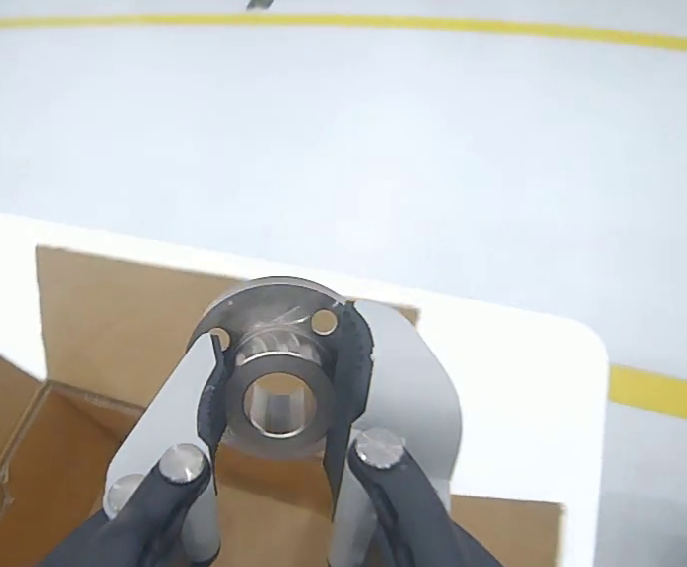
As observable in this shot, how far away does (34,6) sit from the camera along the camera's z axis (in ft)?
8.416

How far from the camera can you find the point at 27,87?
2.103 meters

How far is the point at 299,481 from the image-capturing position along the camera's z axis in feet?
1.383

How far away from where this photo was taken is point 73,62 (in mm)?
2191

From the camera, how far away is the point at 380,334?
0.115 m

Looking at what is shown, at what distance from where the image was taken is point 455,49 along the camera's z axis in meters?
2.017

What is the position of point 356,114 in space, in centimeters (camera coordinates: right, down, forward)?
(3.5, -60.8, 181.5)

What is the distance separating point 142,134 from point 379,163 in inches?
36.64

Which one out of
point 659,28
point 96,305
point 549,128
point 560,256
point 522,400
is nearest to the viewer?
point 96,305

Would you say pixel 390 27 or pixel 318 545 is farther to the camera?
pixel 390 27

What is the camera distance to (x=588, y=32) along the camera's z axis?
2.038 metres

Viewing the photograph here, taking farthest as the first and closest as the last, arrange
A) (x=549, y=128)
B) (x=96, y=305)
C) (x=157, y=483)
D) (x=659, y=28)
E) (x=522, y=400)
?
(x=659, y=28), (x=549, y=128), (x=522, y=400), (x=96, y=305), (x=157, y=483)

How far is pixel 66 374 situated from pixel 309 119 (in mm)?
1592

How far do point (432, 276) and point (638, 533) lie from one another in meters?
0.768

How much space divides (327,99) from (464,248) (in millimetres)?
845

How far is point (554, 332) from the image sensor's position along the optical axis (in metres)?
0.561

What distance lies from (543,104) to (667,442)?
121.2cm

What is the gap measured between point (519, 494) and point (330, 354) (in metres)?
0.421

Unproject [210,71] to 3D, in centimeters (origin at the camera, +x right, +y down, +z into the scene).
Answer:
(-56.5, -88.4, 203.9)

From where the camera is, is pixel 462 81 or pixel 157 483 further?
pixel 462 81

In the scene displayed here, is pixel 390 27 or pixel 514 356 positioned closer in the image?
pixel 514 356

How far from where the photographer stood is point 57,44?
2.297m

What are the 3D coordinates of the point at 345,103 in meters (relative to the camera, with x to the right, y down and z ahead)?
(-0.004, -0.662, 1.854)
